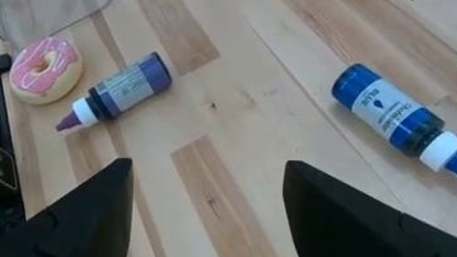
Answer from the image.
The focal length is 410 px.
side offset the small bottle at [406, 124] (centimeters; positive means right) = 15.6
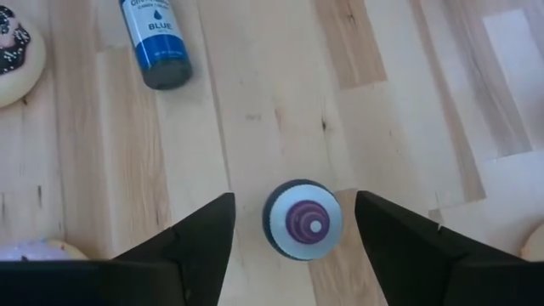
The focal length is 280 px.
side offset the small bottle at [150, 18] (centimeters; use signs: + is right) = -9.5
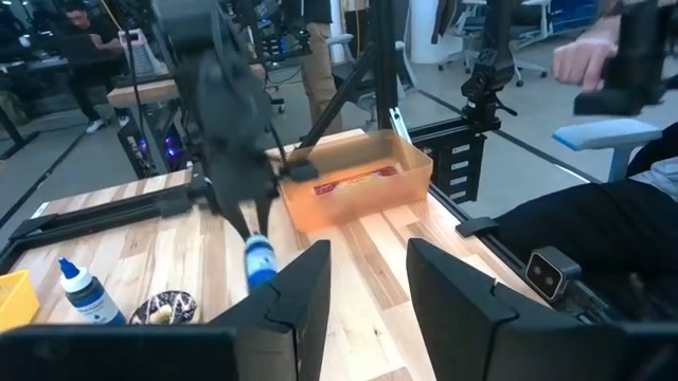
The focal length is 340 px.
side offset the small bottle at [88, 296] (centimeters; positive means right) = -30.8
